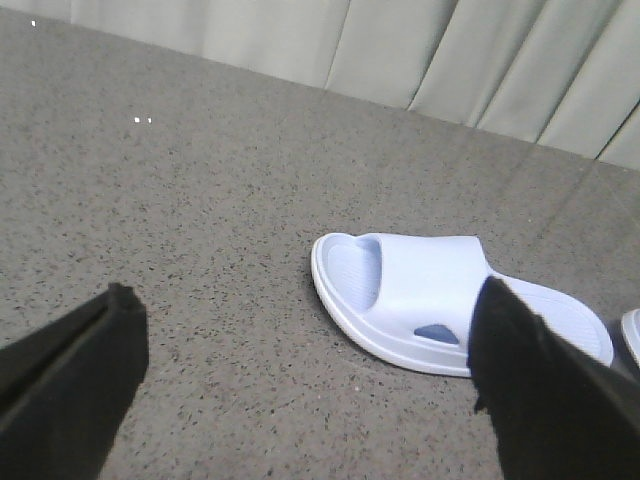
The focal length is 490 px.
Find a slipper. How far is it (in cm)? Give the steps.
Location: (398, 292)
Endpoints: (459, 375), (464, 236)
Apparent size = √((464 - 459)² + (375 - 236)²) = 139 px
Real size ≈ 9.9 cm
Distance = focal length × real size / apparent size = 490 × 9.9 / 139 = 34.9 cm
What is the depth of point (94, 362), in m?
0.08
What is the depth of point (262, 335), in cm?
32.6
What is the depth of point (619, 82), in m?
0.64
